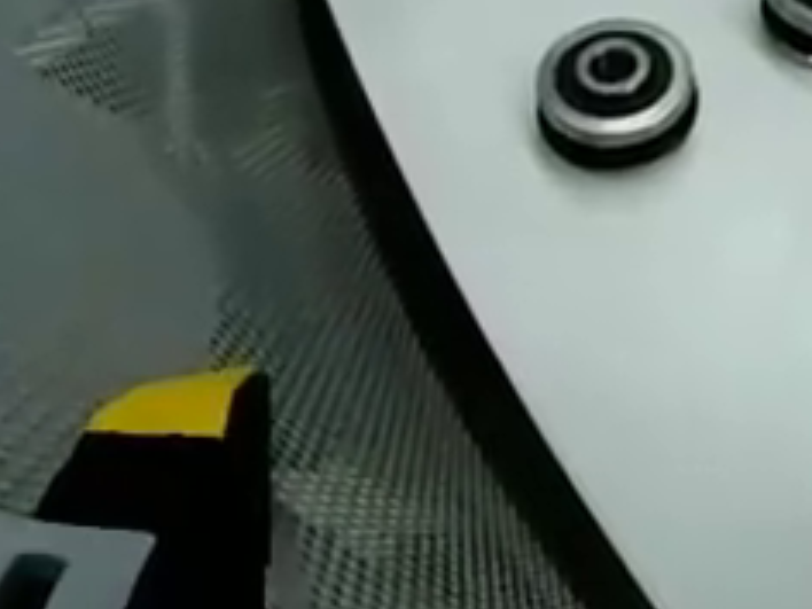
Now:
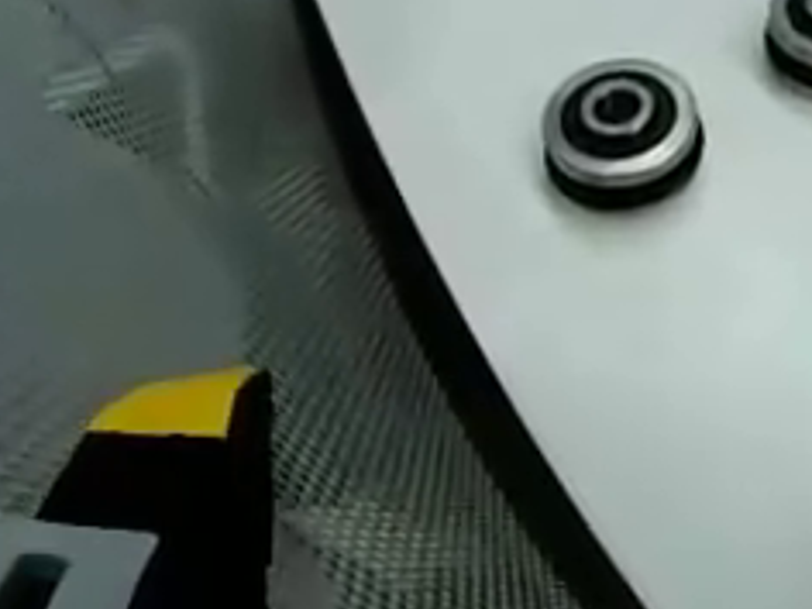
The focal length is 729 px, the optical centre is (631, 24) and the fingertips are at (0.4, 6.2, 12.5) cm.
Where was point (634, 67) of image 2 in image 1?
[631, 26]
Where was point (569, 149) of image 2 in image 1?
[563, 106]
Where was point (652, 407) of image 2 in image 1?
[642, 376]
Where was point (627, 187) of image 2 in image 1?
[621, 147]
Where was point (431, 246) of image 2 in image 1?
[424, 210]
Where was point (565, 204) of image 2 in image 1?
[557, 162]
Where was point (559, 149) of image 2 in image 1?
[552, 106]
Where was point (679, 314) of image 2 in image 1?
[670, 283]
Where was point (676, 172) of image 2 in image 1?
[669, 133]
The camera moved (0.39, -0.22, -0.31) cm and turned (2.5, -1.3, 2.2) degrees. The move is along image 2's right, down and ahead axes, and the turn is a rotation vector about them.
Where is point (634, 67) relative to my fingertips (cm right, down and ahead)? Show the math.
Same point in image 1: (631, 26)
Lens distortion: small
Without the rotation = (631, 26) rotated by (-2.5, 1.3, -2.2) degrees = (648, 58)
Shift in x = 648 - 634 = 14 px
Pixels from centre = 648 - 631 = 17 px
Depth = (focal length * move right - pixels from centre * move ahead) / shift = (729 * 0.39 - 17 * (-0.31)) / 14 = (284.31 - (-5.27)) / 14 = 289.58 / 14 = 20.7 cm
Right of the camera = (x - centre x) * depth / focal length = (634 - 631) * 20.7 / 729 = 0.1 cm
Down from the camera = (y - centre y) * depth / focal length = (67 - 24) * 20.7 / 729 = 1.2 cm
From the fingertips = (right, down, depth) - fingertips = (0.1, 1.2, 20.7) - (0.4, 6.2, 12.5) = (-0.3, -5.0, 8.2) cm
Is that point where the fingertips would close? no
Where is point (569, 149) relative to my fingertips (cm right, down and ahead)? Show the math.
Same point in image 1: (563, 106)
Lens distortion: too large to triangulate
Depth by eye: about 18.7 cm
Right of the camera = (x - centre x) * depth / focal length = (569 - 631) * 18.7 / 729 = -1.6 cm
Down from the camera = (y - centre y) * depth / focal length = (149 - 24) * 18.7 / 729 = 3.2 cm
From the fingertips = (right, down, depth) - fingertips = (-1.6, 3.2, 18.7) - (0.4, 6.2, 12.5) = (-2.0, -3.0, 6.2) cm
Is that point where the fingertips would close? no
